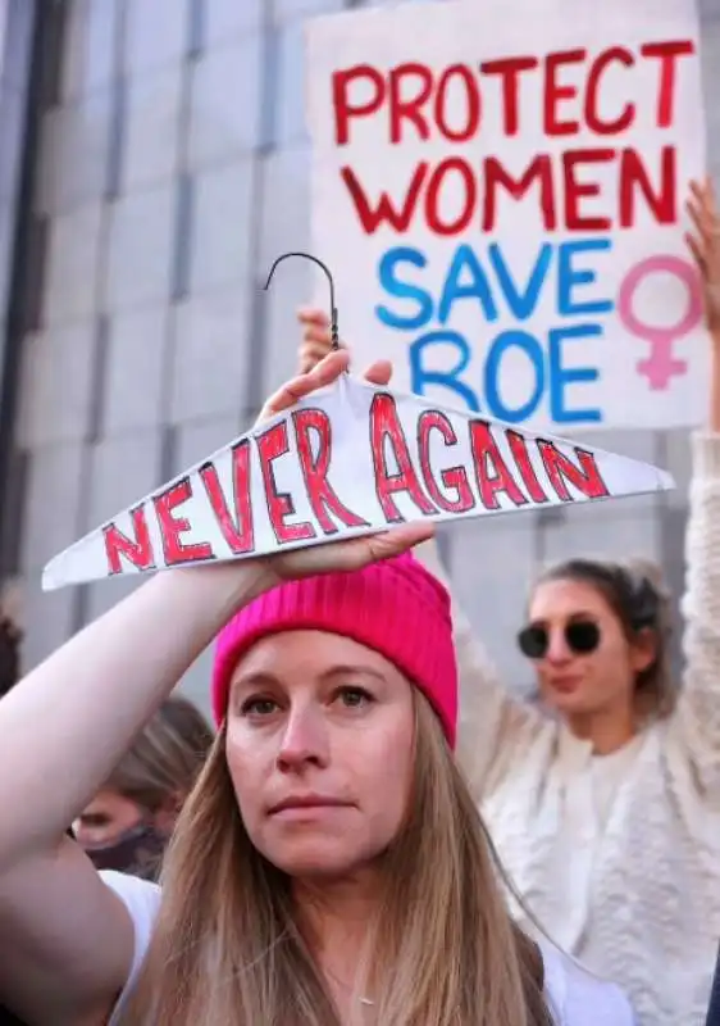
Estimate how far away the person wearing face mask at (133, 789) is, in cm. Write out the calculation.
Opposite edges: (178, 696), (108, 869)
Real size ≈ 19.3 cm
Size in pixels = sqrt((178 - 108)^2 + (869 - 696)^2) = 187 px
Focal length ≈ 1300 px
Depth = focal length * real size / size in pixels = 1300 * 19.3 / 187 = 134.2 cm
